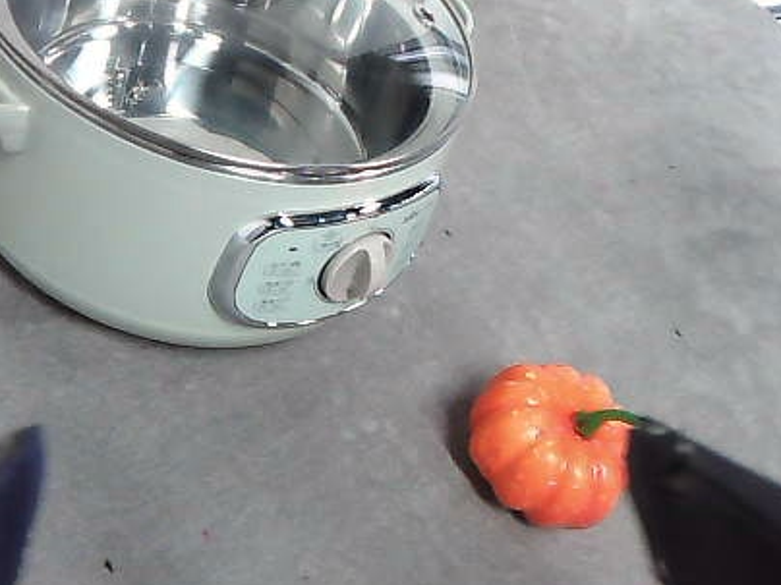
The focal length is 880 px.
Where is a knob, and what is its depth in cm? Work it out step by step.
Location: (356, 271)
Edge pixels: (321, 292), (393, 249)
Size in the image = √((393 − 321)² + (292 − 249)²) = 84 px
Real size ≈ 4.0 cm
Distance from the camera = focal length × real size / size in the image = 880 × 4.0 / 84 = 41.9 cm
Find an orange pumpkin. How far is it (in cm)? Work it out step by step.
Location: (549, 437)
Edge pixels: (552, 365), (552, 526)
Size in the image = 526 − 365 = 161 px
Real size ≈ 7.8 cm
Distance from the camera = focal length × real size / size in the image = 880 × 7.8 / 161 = 42.6 cm
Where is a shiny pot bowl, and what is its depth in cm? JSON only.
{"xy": [205, 97], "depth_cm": 53.3}
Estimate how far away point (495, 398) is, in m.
0.43
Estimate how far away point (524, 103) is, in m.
0.69
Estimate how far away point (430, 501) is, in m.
0.43
